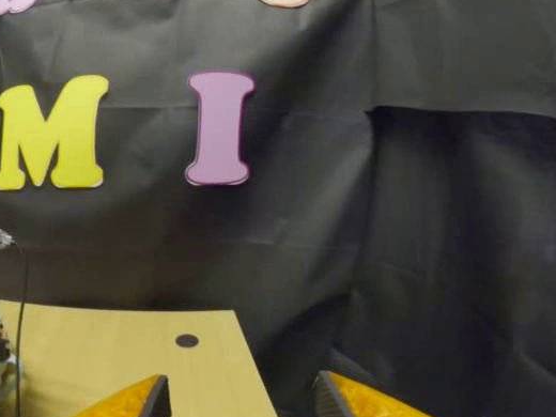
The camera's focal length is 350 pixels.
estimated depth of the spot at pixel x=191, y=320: 82.5 centimeters
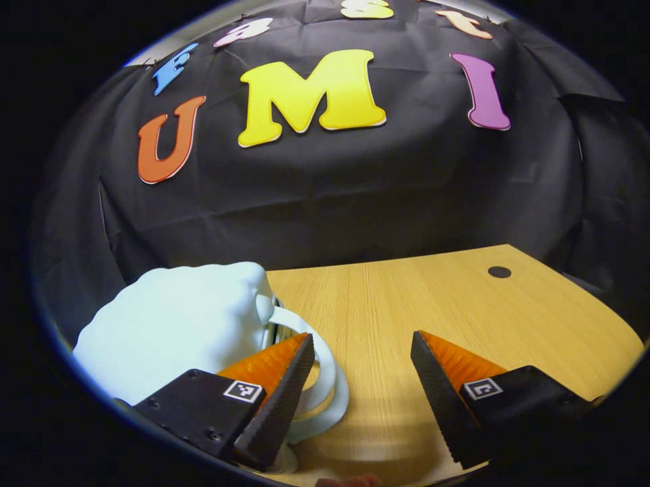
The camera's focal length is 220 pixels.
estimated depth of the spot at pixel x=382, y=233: 48.1 centimeters
